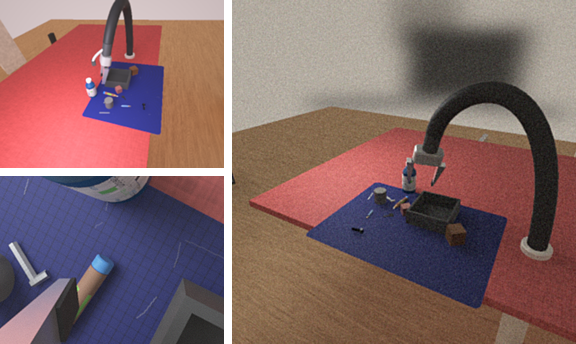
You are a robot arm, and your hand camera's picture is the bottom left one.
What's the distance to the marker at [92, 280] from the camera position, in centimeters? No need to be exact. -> Roughly 20 cm
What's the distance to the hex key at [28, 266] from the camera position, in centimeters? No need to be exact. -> Roughly 22 cm
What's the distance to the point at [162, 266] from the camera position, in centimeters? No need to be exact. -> Roughly 20 cm
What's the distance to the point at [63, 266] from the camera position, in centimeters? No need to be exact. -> Roughly 22 cm
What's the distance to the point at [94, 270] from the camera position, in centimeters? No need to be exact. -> Roughly 19 cm
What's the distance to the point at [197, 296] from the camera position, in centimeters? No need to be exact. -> Roughly 15 cm
